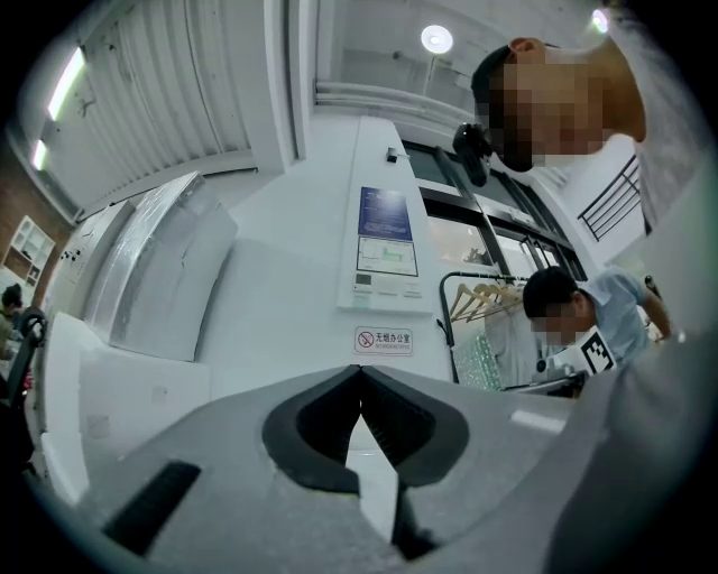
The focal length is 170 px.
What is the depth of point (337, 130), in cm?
176.9
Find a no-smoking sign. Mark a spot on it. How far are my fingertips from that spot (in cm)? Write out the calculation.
Where the fingertips would meet: pixel (371, 361), depth ≈ 11.0 cm
No-smoking sign: pixel (384, 341), depth ≈ 68.5 cm
Ahead = object depth - fingertip depth = 68.5 - 11.0 = 57.5 cm
Right of the fingertips ≈ 9.4 cm
Down from the fingertips ≈ 18.8 cm
Total distance = sqrt(ahead^2 + right^2 + down^2) = sqrt(57.5^2 + 9.4^2 + 18.8^2) = 61.2 cm
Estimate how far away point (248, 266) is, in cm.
76.4
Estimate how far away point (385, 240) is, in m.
0.882
